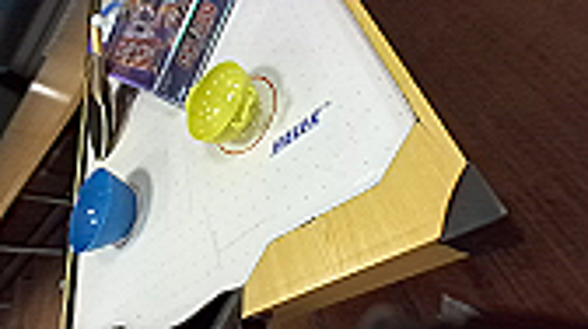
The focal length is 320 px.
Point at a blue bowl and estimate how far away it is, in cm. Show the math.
Position in the image: (92, 208)
Opposite edges: (103, 169), (103, 246)
Size in pixels = 246 - 169 = 77 px
Real size ≈ 14.4 cm
Distance from the camera = focal length × real size / size in pixels = 320 × 14.4 / 77 = 59.8 cm
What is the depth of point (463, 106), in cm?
100.4
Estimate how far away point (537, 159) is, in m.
0.84
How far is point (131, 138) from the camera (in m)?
0.69
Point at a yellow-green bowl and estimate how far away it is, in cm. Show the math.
Position in the image: (222, 99)
Opposite edges: (192, 133), (246, 78)
Size in pixels = √((246 - 192)² + (133 - 78)²) = 77 px
Real size ≈ 11.1 cm
Distance from the camera = focal length × real size / size in pixels = 320 × 11.1 / 77 = 46.1 cm
